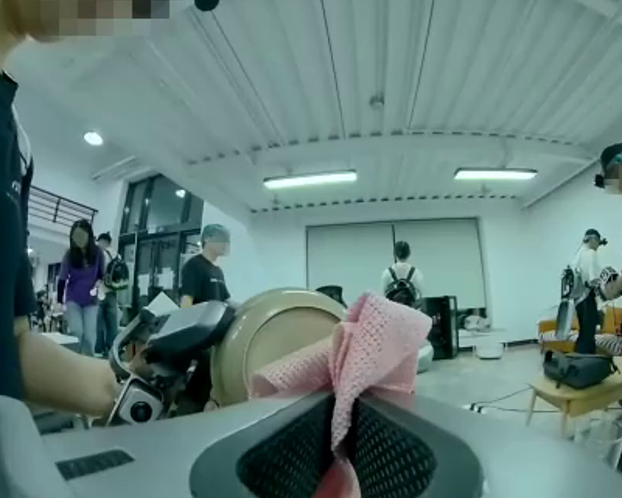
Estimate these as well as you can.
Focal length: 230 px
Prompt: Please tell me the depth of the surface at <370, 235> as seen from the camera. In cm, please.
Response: Approx. 434.3 centimetres

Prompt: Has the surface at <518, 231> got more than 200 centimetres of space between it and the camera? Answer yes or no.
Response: Yes

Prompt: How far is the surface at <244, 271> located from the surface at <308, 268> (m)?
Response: Approx. 1.317 metres

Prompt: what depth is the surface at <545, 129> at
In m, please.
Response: Approx. 1.841 metres

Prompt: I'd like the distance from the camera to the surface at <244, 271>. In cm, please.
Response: Approx. 473.0 centimetres

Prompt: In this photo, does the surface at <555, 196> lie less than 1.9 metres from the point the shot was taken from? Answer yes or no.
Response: No

